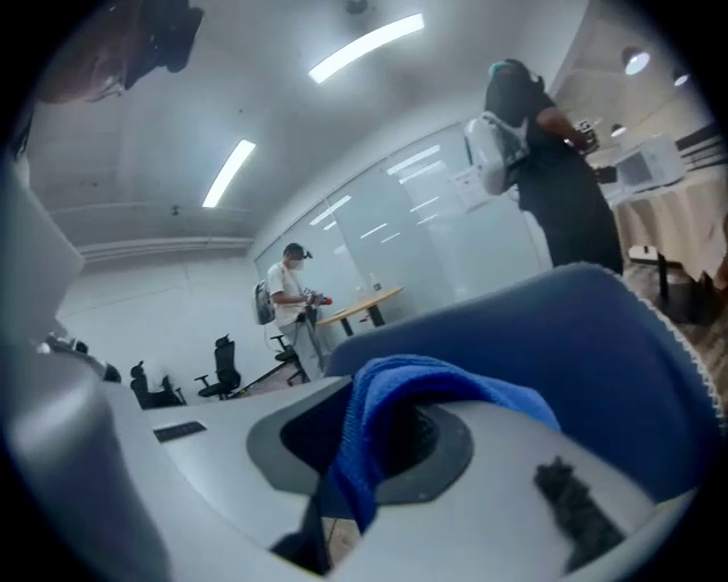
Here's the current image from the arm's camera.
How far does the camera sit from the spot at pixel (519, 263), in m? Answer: The spot at pixel (519, 263) sits 1.61 metres from the camera.
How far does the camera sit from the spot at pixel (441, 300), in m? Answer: The spot at pixel (441, 300) sits 2.03 metres from the camera.
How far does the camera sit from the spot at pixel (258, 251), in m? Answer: The spot at pixel (258, 251) sits 3.17 metres from the camera.
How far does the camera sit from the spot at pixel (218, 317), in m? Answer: The spot at pixel (218, 317) sits 2.49 metres from the camera.
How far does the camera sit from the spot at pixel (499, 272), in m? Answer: The spot at pixel (499, 272) sits 1.72 metres from the camera.
